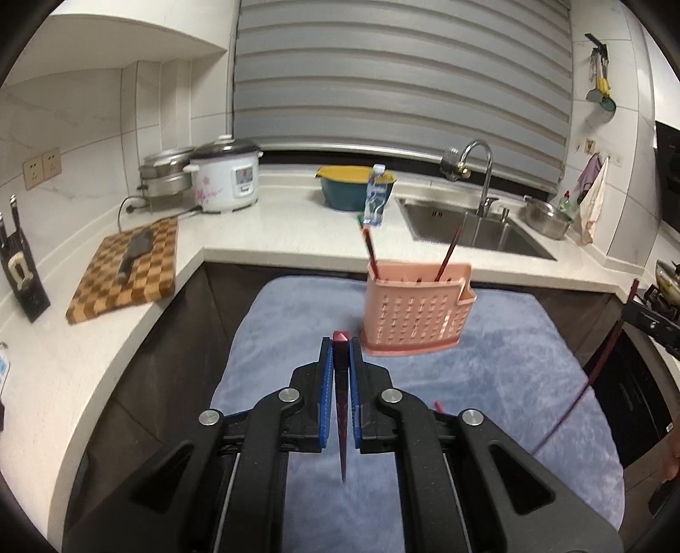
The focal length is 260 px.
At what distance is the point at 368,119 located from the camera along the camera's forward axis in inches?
37.60

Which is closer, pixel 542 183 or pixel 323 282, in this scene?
pixel 323 282

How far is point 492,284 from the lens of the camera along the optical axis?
630 mm

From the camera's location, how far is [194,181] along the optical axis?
28.66 inches

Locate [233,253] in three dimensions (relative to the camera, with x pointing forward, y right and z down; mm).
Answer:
(613, -268, -57)

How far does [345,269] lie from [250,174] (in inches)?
18.33

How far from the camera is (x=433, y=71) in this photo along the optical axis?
80.3 centimetres

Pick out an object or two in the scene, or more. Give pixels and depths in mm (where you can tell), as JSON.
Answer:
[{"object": "blue-clothed desk", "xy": [489, 383], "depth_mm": 364}, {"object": "dark red chopstick", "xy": [341, 409]}]

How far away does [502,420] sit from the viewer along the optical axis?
30.2 centimetres

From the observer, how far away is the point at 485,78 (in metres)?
0.78

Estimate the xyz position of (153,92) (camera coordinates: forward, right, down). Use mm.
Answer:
(678, -793, -780)

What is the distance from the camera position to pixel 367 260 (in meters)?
0.61

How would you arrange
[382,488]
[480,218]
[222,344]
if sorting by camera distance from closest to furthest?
[382,488] → [222,344] → [480,218]

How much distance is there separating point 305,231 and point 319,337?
0.34 m

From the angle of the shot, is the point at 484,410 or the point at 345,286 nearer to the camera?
the point at 484,410

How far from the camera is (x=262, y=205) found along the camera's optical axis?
878 millimetres

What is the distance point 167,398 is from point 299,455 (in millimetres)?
399

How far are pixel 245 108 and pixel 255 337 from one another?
1008mm
